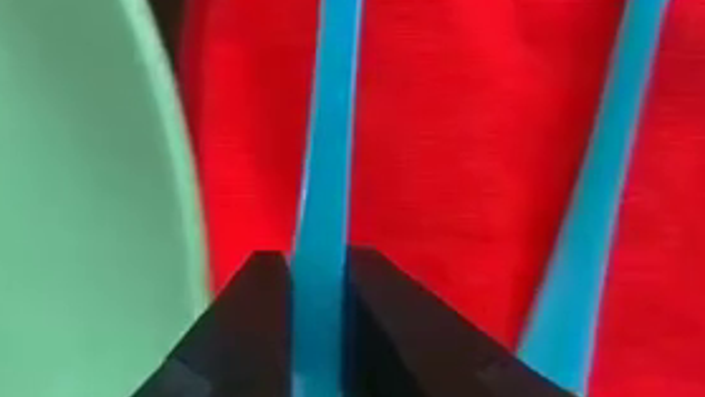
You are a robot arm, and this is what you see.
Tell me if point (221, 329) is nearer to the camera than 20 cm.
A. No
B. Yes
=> B.
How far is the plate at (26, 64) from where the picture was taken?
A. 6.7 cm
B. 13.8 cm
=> B.
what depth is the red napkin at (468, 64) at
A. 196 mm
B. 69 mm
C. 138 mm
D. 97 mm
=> C.
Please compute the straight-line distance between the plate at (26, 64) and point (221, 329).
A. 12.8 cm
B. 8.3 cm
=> B.
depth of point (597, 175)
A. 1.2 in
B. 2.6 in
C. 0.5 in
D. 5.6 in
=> D.
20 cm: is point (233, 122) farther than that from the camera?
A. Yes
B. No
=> B.
